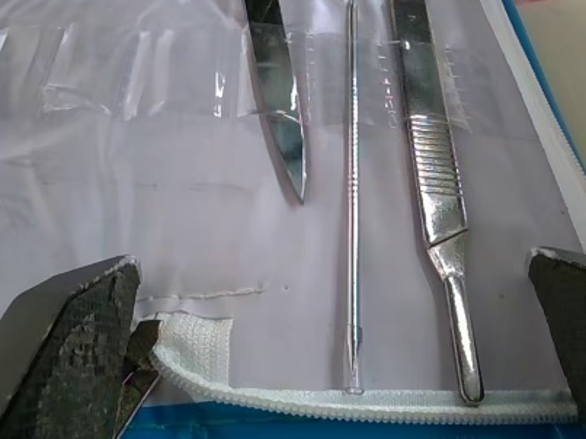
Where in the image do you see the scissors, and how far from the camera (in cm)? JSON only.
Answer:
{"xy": [277, 112], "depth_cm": 13.6}

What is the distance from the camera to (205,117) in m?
0.14

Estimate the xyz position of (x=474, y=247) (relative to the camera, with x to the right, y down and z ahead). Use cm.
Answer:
(3.5, 0.5, 11.1)

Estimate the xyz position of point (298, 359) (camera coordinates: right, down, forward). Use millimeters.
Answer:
(1, 24, 97)

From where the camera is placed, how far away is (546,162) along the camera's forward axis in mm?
128

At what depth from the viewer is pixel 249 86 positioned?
143 millimetres

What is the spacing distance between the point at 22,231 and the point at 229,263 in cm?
3.9

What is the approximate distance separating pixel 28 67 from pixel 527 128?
0.13 m

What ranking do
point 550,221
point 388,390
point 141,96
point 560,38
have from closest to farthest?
point 388,390 < point 550,221 < point 141,96 < point 560,38

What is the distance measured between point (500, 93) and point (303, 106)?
0.05m

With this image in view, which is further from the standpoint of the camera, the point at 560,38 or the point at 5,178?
the point at 560,38

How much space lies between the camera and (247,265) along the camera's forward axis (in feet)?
0.36

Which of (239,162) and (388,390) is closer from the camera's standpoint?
(388,390)

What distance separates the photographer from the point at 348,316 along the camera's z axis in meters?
0.10

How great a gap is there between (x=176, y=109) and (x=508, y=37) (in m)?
0.10

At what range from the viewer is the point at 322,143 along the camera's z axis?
0.13 m

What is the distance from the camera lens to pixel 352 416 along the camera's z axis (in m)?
0.09

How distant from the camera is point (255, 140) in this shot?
0.13 meters
